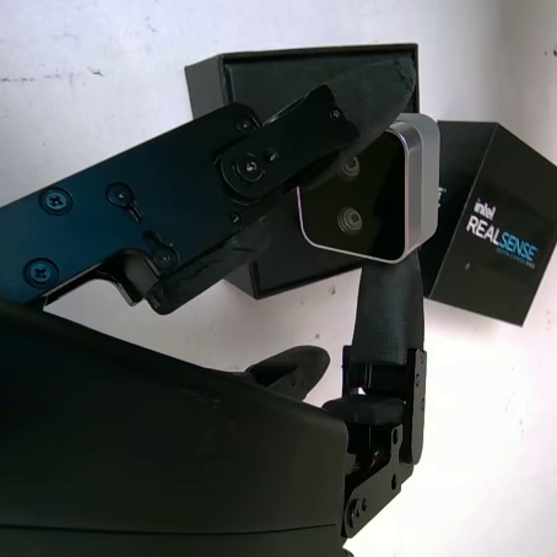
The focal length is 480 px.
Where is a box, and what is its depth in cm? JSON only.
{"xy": [507, 199], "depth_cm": 25.4}
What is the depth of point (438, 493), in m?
0.366
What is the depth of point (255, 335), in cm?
23.4
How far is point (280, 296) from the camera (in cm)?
23.3
